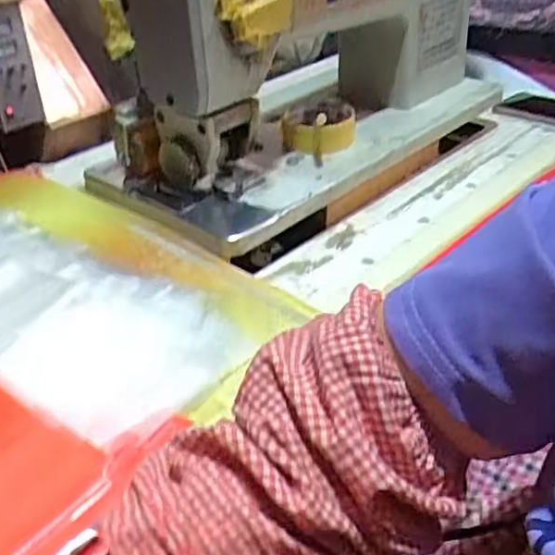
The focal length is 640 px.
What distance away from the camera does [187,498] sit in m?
0.244

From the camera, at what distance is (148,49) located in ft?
1.933

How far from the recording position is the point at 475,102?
840 mm

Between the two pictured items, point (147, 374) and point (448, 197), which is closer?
point (147, 374)

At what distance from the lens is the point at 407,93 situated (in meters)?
0.810

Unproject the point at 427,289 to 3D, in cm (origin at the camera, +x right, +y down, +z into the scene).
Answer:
(6.3, 0.5, 27.0)

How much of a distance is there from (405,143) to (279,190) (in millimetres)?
176

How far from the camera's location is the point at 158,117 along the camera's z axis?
0.623 m

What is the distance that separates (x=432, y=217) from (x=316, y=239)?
0.435 feet

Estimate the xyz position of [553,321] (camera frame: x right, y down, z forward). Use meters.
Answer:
(0.099, 0.016, 0.232)

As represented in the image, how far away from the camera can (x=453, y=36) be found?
0.839 m

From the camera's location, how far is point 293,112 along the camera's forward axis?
73.2cm

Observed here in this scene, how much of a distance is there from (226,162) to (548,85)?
547 mm

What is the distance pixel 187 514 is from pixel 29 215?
484mm

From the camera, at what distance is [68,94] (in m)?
2.356

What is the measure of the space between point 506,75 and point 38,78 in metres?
1.772

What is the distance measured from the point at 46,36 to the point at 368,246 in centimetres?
217.0

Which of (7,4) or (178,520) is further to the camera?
(7,4)

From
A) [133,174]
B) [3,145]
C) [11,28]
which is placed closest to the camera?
[133,174]

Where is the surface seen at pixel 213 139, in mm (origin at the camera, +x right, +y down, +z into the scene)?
(-61, -130, 612)

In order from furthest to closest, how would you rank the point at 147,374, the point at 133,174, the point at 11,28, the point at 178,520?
the point at 11,28, the point at 133,174, the point at 147,374, the point at 178,520

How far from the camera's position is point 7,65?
209.6 centimetres

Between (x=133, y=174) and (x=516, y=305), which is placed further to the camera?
(x=133, y=174)
